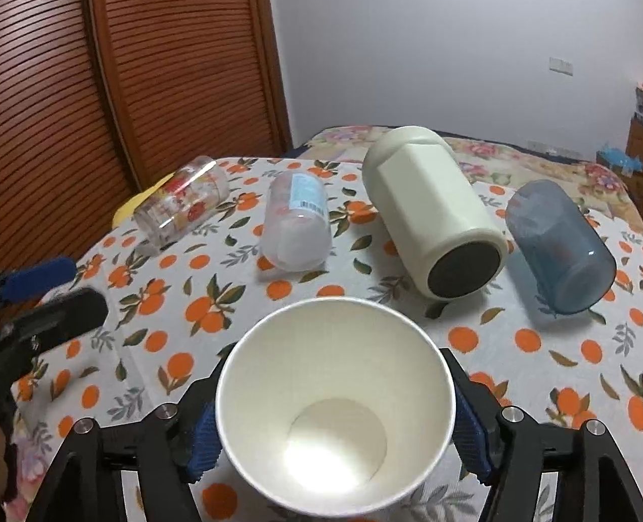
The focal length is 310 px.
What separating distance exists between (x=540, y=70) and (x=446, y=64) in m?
0.623

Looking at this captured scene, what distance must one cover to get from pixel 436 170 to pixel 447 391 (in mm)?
166

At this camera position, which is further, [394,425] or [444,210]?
[444,210]

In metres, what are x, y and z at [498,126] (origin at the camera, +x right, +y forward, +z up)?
(1.153, 1.663, 0.901)

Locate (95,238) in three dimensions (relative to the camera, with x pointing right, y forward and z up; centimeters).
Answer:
(-61.9, 68.0, 6.6)

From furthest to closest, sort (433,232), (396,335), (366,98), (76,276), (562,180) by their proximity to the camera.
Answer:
(366,98) → (562,180) → (76,276) → (433,232) → (396,335)

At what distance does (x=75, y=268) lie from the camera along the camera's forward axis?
156 millimetres

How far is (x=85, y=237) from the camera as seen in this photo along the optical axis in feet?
2.130

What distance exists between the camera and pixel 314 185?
0.263 metres

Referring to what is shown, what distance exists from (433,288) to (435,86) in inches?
78.86

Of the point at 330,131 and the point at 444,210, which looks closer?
the point at 444,210

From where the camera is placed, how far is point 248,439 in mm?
84

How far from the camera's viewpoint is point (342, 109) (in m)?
2.088

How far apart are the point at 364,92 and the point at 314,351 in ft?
7.246

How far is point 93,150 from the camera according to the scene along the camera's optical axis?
0.614 metres

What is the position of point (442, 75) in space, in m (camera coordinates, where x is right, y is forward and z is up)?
(0.756, 1.616, 1.200)

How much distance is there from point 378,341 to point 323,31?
2.288 meters

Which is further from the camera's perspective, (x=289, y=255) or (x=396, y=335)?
(x=289, y=255)

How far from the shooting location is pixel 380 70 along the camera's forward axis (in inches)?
69.80

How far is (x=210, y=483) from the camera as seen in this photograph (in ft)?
0.421

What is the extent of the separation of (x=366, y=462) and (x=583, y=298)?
0.187 meters

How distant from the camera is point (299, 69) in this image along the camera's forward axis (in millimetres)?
1992

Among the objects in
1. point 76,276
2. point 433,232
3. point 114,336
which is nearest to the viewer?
point 433,232
